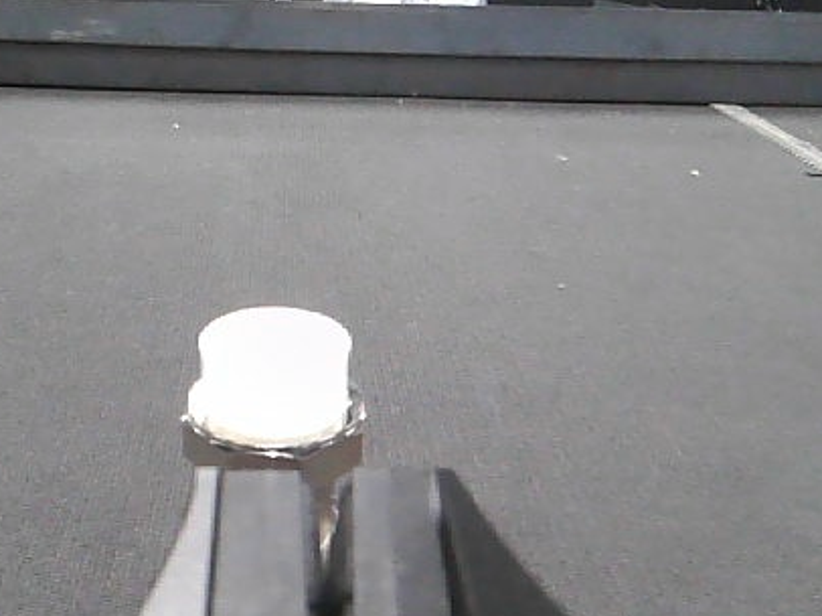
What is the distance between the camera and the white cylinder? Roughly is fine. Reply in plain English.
I'd estimate 25 centimeters.
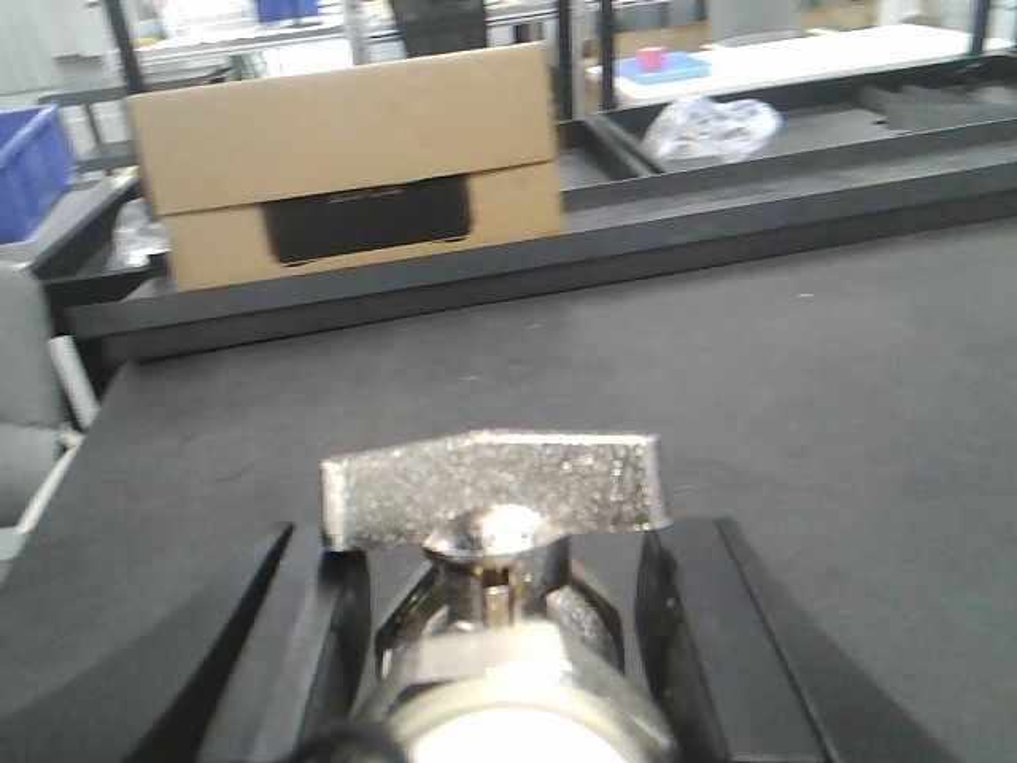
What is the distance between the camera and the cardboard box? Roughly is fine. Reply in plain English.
I'd estimate 90 centimeters.
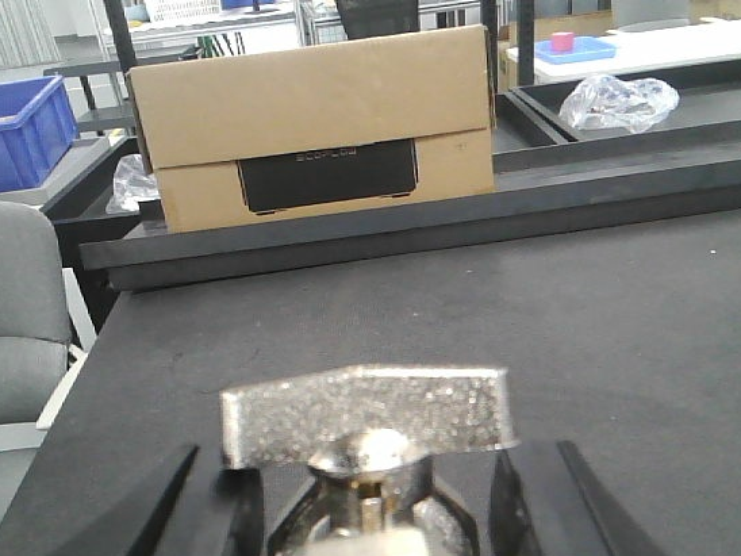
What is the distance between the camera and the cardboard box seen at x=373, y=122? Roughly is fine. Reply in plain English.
I'd estimate 90 centimeters.
